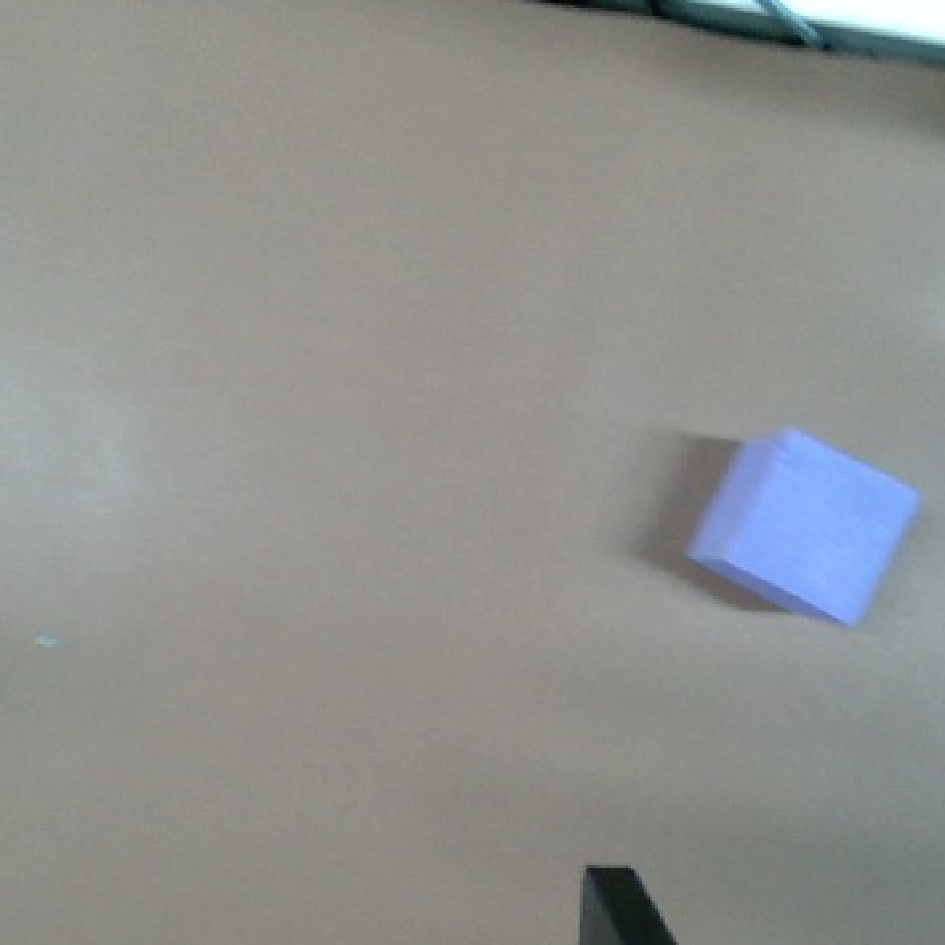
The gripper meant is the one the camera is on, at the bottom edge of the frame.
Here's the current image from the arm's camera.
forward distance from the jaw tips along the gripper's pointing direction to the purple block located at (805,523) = 265 mm.
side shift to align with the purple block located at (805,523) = 200 mm to the right.
